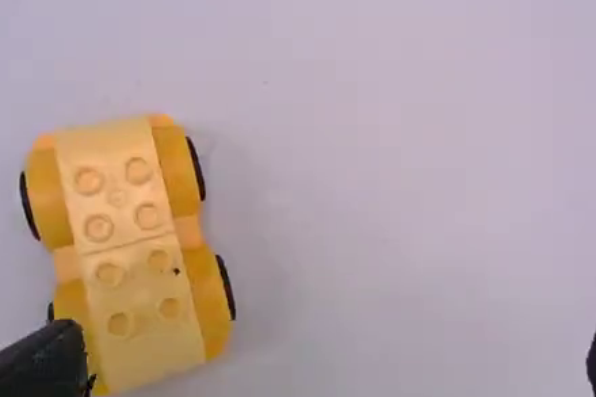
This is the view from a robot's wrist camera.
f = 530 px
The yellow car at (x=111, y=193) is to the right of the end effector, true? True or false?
false
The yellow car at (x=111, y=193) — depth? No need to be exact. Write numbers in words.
eighteen centimetres
